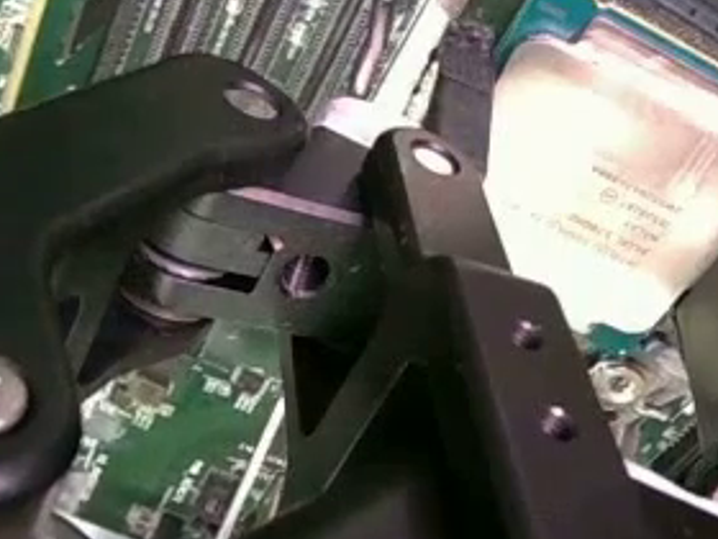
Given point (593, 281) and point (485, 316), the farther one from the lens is point (593, 281).
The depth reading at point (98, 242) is 8.7 centimetres.
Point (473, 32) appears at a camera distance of 14.0 centimetres.
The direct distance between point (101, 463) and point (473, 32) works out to 13.4 centimetres.
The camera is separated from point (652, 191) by 14.2 centimetres.
